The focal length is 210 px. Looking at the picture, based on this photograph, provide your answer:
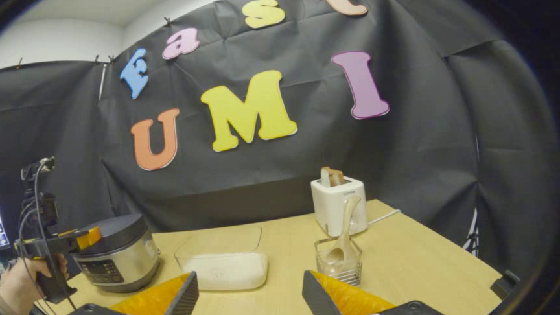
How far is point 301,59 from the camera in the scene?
78.7cm

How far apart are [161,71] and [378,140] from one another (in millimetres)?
1093

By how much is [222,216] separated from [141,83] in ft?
3.141

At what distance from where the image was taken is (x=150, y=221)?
93.4 cm

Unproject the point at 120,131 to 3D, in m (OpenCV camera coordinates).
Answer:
(-0.886, -0.219, 0.976)

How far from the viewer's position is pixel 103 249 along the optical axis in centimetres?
30.8

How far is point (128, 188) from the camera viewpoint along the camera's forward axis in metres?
0.930

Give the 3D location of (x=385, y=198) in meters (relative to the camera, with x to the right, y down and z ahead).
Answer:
(0.433, 0.163, 0.775)

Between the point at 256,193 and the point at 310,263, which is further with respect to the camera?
the point at 256,193

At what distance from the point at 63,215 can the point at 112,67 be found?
115.9 centimetres

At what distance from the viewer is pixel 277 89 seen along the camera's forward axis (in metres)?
0.805

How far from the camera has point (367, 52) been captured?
71.4 cm

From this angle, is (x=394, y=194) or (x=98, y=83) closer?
(x=394, y=194)

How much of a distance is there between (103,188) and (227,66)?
41.01 inches

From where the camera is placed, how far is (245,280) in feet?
1.187

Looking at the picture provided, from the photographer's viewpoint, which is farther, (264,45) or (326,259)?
(264,45)

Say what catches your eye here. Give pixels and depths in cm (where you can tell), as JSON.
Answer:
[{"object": "clear rice container", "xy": [227, 266]}, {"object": "cooker", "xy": [120, 256], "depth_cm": 33.4}, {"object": "white toaster", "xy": [337, 204], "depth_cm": 55.0}, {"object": "wire chopstick holder", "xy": [339, 262]}]

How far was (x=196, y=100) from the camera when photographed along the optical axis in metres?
0.889
